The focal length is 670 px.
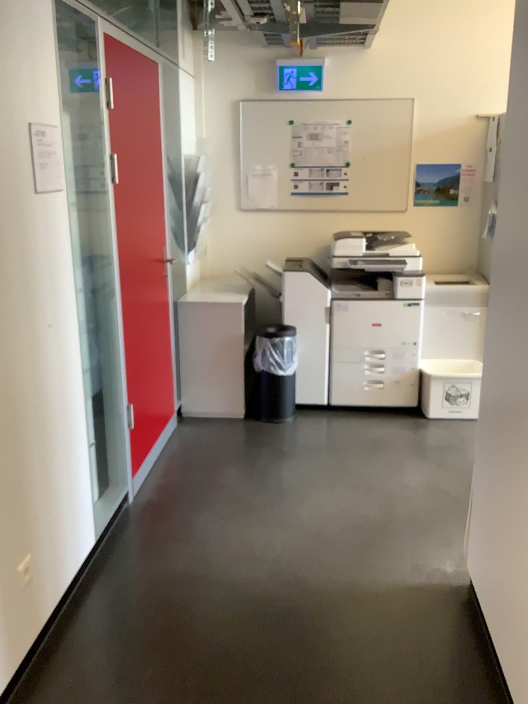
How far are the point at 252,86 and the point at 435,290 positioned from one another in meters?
1.89

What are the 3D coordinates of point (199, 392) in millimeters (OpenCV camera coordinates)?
(-413, 263, 4304)

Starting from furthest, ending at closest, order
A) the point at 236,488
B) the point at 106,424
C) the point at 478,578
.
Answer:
the point at 236,488, the point at 106,424, the point at 478,578

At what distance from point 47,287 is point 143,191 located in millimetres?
1271

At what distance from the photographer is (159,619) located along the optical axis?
2.41m

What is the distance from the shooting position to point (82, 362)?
9.42ft

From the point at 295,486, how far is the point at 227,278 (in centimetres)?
186

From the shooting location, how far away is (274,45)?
446 cm

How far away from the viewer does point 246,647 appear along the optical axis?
2268 millimetres

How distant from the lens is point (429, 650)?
224 cm

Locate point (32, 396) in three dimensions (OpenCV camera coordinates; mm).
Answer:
(-737, 140, 2137)

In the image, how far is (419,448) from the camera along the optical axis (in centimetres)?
389

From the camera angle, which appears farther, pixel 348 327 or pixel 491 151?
pixel 491 151

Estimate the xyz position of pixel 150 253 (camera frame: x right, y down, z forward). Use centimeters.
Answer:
(-59, -51, 347)

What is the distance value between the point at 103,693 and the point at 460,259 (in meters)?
3.74

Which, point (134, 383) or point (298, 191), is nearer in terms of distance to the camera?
point (134, 383)

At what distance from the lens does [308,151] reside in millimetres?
4668

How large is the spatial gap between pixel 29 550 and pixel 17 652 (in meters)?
0.30

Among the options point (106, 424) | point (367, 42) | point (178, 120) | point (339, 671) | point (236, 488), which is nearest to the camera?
point (339, 671)

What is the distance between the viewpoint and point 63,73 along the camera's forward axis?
2.52 m

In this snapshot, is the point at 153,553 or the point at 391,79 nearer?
the point at 153,553

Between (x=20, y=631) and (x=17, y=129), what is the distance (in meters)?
1.53

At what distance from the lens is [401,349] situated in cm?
433
